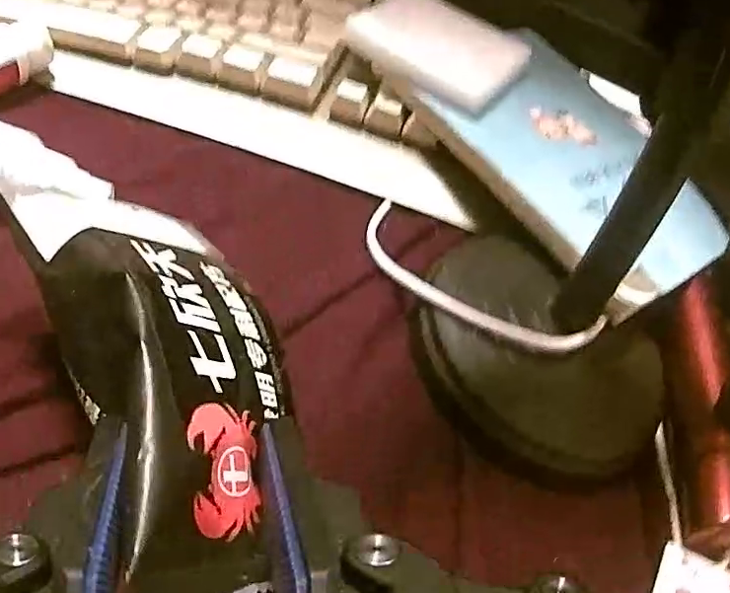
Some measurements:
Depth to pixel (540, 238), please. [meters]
0.24
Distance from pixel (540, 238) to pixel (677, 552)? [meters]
0.13
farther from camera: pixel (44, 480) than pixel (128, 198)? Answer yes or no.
no
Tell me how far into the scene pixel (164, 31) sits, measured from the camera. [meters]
0.28
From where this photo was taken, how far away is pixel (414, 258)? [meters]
0.25
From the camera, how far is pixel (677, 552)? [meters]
0.18
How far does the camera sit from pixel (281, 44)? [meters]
0.30
